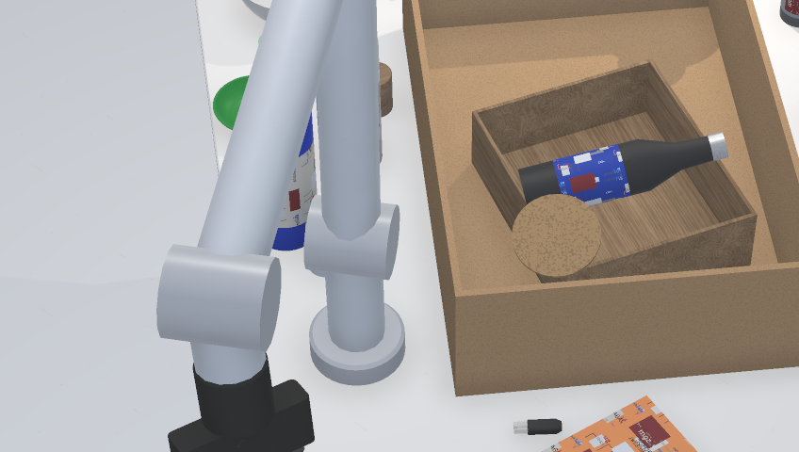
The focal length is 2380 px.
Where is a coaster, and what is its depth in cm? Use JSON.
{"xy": [556, 235], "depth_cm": 262.6}
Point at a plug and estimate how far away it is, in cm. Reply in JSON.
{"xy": [538, 427], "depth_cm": 259.2}
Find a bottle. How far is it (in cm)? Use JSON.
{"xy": [619, 169], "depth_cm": 264.4}
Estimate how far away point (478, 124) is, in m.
2.801
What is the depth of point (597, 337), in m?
2.584
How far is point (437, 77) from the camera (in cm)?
297.3
